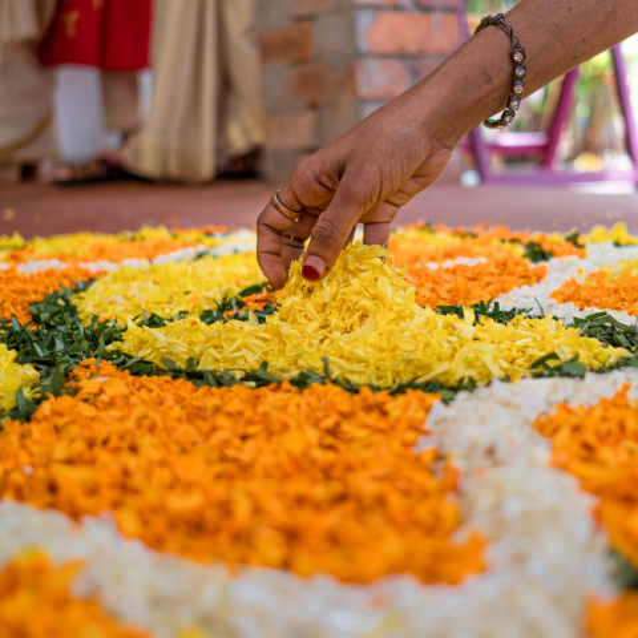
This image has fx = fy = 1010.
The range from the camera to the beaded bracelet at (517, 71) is 60.3 centimetres.
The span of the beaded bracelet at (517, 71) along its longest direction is 6.6 centimetres.
